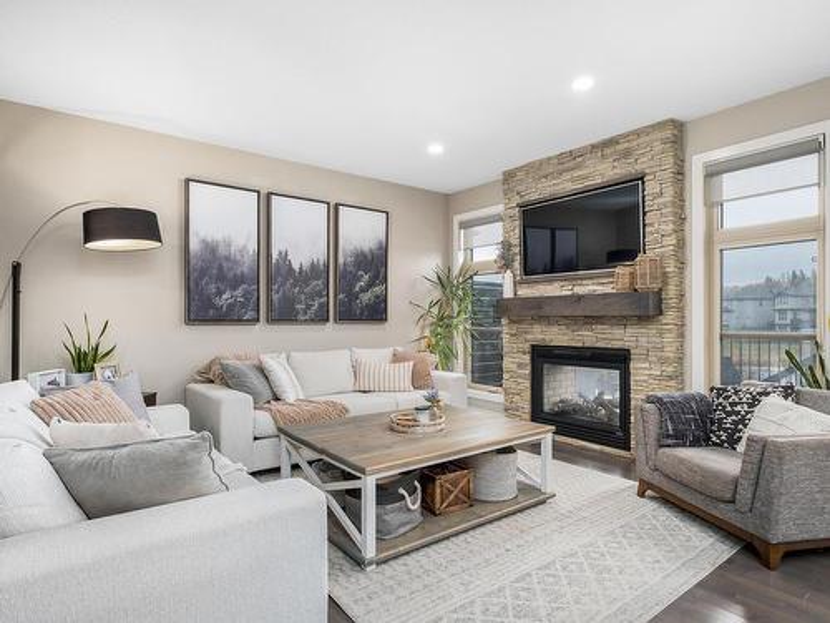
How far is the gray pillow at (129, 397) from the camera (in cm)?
281.1
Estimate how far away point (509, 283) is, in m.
5.117
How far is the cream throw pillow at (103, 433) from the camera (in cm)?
171.1
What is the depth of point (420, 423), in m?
3.006
